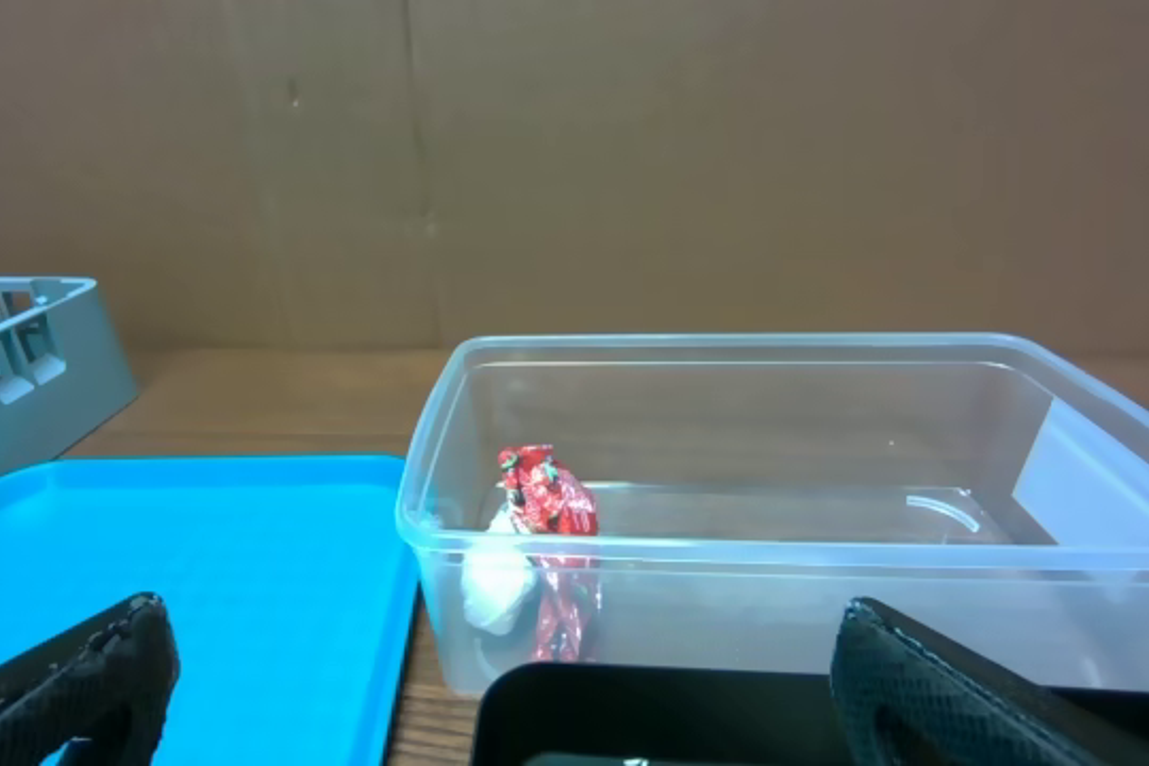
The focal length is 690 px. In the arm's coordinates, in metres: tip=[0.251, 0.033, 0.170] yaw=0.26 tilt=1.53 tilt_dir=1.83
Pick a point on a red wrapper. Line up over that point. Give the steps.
Red wrapper: pixel (552, 501)
Spot straight below the gripper: below the image
Gap right in the image ≈ 0.018 m
Gap up in the image ≈ 0.228 m
Image right, in the arm's axes = (cos(yaw), sin(yaw)) = (cos(0.26), sin(0.26)) = (0.966, 0.257)
Image up, in the arm's axes = (-sin(yaw), cos(yaw)) = (-0.257, 0.966)
Move = gap right × image right + gap up × image up = 0.018 × (0.966, 0.257) + 0.228 × (-0.257, 0.966) = (-0.041, 0.225) m
Target = tip + move = (0.251, 0.033) + (-0.041, 0.225) = (0.210, 0.258) m
Distance to move = √((-0.041)² + 0.225²) = 0.229 m
Lined up already (within 0.02 m)? 0.229 ≥ 0.02, so no
